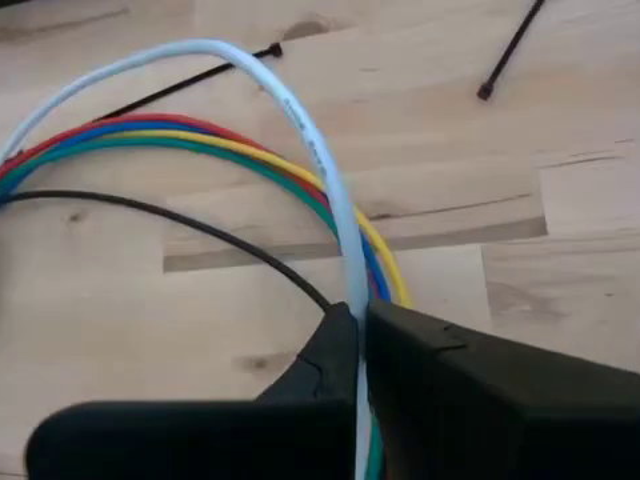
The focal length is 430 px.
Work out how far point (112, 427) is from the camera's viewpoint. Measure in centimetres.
The camera is 3.5 cm from point (112, 427).
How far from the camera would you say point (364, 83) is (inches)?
9.4 in or so.
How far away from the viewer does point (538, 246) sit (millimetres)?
It's 203 mm away.
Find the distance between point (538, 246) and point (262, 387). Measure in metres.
Best guess: 0.150 m.
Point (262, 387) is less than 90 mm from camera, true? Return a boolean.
False
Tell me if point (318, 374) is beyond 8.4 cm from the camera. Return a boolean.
False
